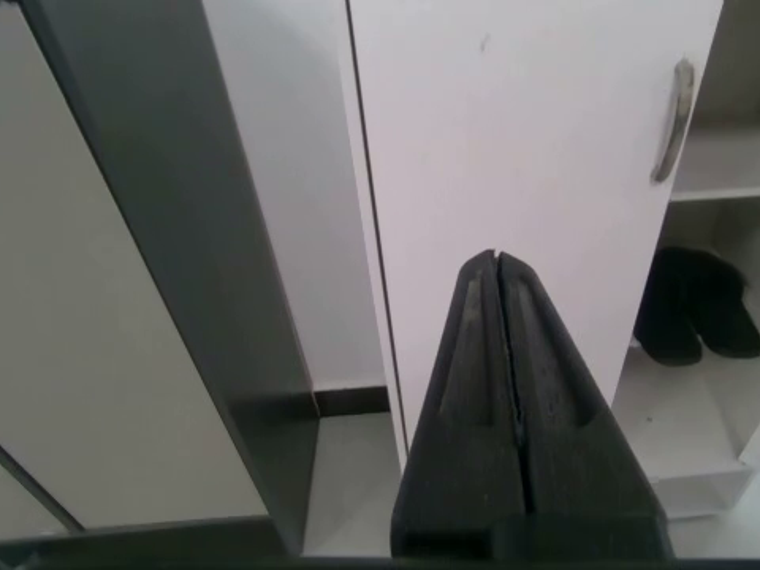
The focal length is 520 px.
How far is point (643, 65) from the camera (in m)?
0.338
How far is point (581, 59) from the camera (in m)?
0.332
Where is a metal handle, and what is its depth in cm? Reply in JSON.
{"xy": [683, 70], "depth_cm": 33.9}
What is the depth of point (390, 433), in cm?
93.0
